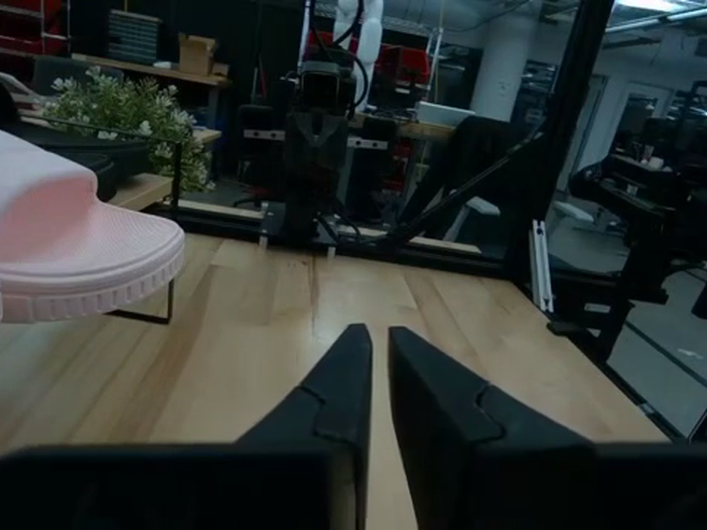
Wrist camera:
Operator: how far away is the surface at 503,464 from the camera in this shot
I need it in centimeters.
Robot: Looks like 5.3cm.
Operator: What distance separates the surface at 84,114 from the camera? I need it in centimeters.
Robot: Close to 48.0cm.
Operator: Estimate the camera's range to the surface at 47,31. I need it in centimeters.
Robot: Approximately 429.9cm.
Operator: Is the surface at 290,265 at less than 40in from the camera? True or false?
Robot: true
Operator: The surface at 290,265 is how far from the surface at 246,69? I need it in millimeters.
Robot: 4393mm
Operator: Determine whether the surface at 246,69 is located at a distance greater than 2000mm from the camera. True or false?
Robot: true
